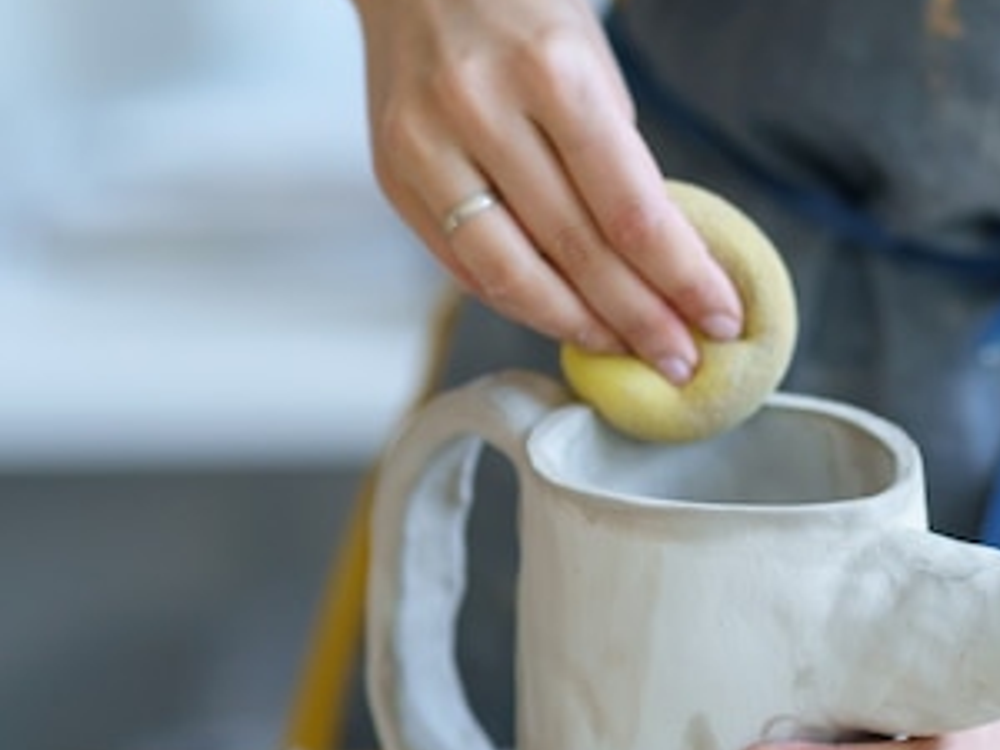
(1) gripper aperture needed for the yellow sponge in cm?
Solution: 7
